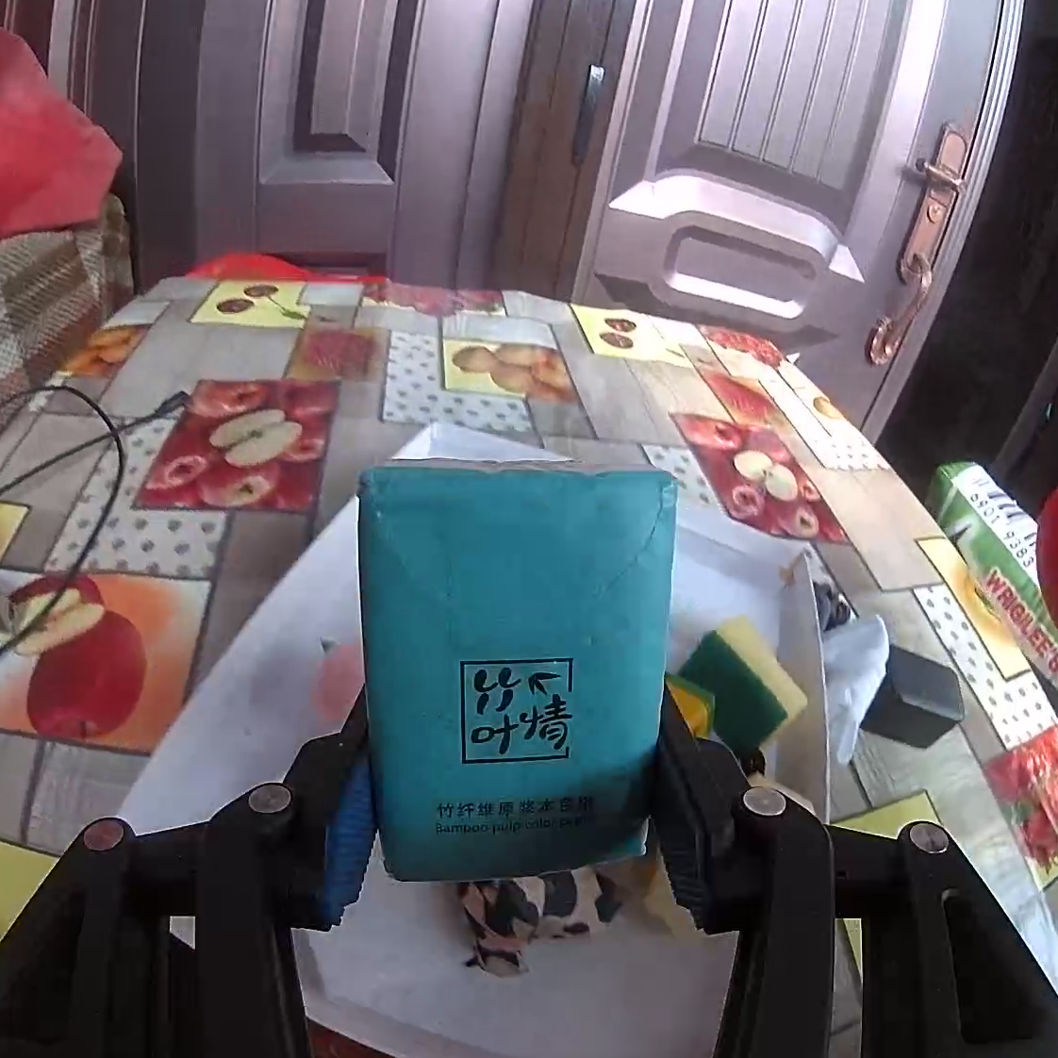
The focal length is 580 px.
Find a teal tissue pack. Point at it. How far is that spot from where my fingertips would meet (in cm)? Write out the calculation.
Where the fingertips would meet: at (512, 704), depth ≈ 13.1 cm
Teal tissue pack: at (510, 652), depth ≈ 8.7 cm
Ahead = object depth - fingertip depth = 8.7 - 13.1 = -4.4 cm
Right of the fingertips ≈ 0.0 cm
Down from the fingertips ≈ -2.0 cm
Total distance = √(ahead² + right² + down²) = √((-4.4)² + 0.0² + (-2.0)²) = 4.8 cm
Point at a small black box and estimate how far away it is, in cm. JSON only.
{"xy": [912, 695], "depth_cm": 26.7}
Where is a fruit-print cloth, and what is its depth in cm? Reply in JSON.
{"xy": [293, 388], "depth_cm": 42.8}
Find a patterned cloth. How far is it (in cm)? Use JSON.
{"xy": [539, 907], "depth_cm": 17.0}
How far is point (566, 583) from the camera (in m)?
0.087
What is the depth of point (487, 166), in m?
0.699
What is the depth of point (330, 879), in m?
0.069
